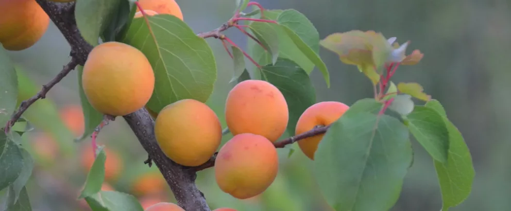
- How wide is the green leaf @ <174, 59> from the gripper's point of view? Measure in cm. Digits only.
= 5.3
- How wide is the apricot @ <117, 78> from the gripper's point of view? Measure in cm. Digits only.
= 4.3
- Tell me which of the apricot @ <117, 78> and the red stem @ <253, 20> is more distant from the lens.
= red stem
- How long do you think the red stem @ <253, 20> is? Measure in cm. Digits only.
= 3.0
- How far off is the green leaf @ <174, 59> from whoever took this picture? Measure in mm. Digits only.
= 461
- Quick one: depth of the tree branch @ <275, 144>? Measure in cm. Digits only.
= 46.0
